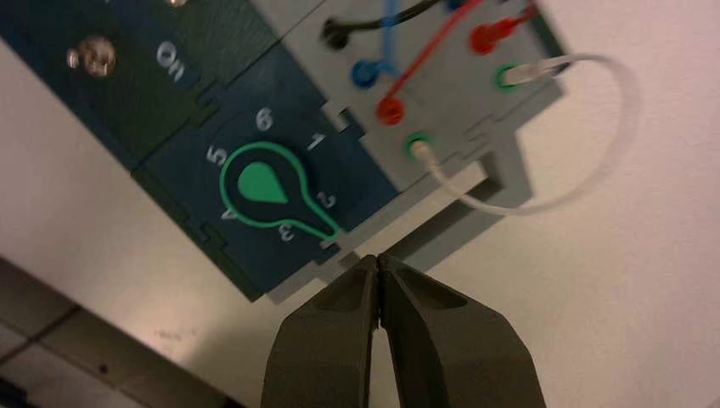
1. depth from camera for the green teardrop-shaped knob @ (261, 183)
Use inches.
7 inches
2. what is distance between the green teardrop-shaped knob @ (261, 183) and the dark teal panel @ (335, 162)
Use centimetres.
4 centimetres
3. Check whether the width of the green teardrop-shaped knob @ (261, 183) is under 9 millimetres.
no
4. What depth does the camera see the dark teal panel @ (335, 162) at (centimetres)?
19 centimetres
